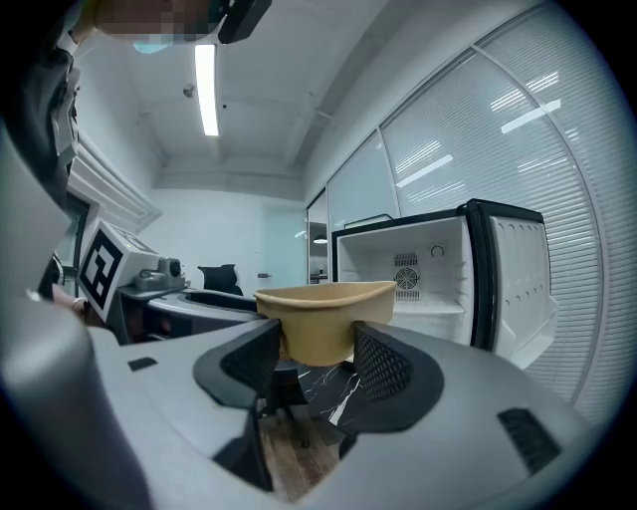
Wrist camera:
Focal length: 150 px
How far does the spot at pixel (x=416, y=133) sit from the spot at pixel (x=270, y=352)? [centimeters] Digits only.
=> 139.5
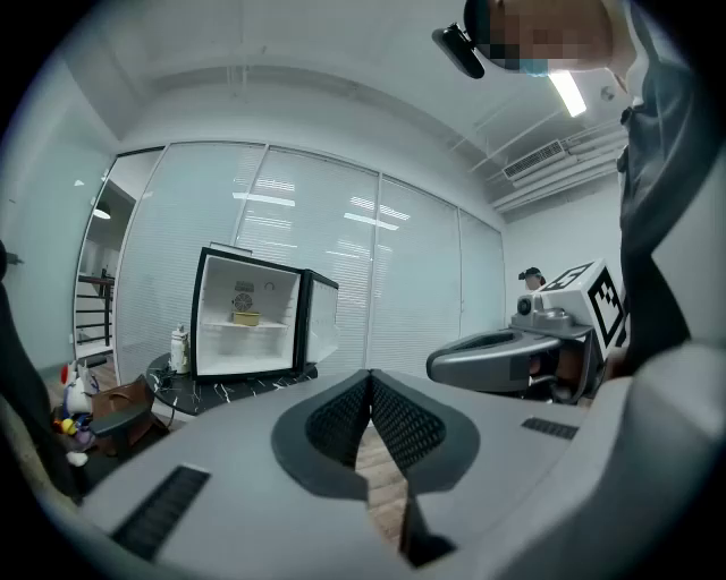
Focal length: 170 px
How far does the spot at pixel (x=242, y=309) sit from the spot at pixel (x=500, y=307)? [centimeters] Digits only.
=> 297.0
